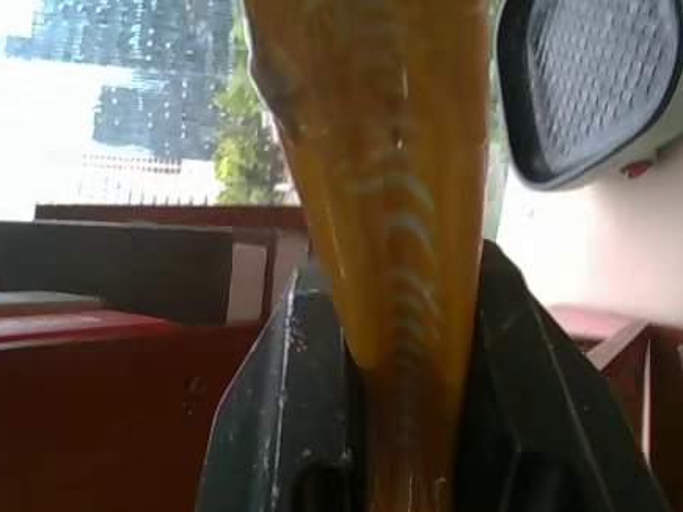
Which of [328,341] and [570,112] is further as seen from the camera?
[570,112]

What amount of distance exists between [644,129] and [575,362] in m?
0.328

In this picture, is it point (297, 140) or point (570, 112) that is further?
point (570, 112)

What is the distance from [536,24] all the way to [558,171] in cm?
12.7

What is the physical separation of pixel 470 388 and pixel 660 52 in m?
0.339

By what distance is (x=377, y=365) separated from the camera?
6.3 cm

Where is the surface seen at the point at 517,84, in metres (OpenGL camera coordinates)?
(0.143, 0.140, -0.498)

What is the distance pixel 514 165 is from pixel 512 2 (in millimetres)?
133

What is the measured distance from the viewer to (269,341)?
6.5 centimetres

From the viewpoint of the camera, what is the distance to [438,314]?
0.198 ft

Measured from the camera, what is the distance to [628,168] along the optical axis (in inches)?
15.11

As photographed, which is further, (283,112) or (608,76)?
(608,76)

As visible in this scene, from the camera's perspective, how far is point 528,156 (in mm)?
477

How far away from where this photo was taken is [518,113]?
49.5 cm

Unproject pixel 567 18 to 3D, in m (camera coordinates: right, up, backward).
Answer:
(0.160, 0.169, -0.431)

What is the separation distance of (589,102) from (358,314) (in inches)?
15.45

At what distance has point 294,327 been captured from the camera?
65 millimetres

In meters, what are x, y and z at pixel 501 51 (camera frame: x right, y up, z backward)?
(0.135, 0.173, -0.515)

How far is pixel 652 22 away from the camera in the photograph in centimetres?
34.0

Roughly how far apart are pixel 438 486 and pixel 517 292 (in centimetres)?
2.3

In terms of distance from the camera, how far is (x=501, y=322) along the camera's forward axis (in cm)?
6.4
